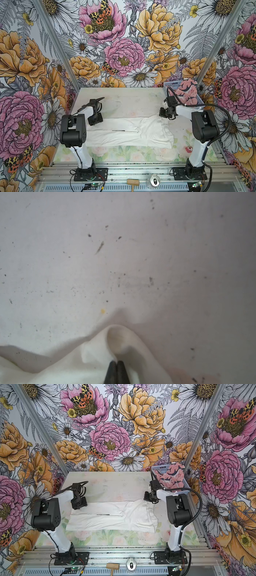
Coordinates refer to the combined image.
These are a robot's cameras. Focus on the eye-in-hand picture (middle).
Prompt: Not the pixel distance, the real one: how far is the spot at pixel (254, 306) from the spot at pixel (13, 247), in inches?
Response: 8.6 in

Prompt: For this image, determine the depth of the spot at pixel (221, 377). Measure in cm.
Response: 8.3 cm

